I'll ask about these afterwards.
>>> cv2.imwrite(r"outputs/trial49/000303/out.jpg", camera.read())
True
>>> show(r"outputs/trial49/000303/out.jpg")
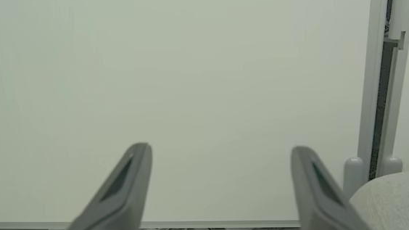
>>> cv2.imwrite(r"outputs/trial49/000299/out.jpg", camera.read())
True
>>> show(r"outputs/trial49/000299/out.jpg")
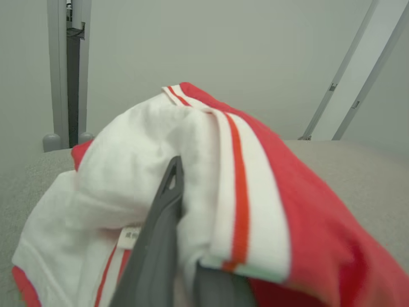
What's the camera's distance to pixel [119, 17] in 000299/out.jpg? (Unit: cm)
43.6

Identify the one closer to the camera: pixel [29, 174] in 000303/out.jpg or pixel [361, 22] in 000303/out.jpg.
pixel [361, 22] in 000303/out.jpg

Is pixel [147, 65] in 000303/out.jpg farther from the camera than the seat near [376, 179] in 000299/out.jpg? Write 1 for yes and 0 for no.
1

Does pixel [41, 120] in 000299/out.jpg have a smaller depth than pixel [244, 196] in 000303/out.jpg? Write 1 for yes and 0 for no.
1

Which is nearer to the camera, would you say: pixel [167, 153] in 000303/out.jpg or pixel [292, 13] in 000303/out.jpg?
pixel [292, 13] in 000303/out.jpg

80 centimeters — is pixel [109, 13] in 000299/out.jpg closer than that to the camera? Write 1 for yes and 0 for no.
1

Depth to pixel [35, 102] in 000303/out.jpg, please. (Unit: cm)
80.0

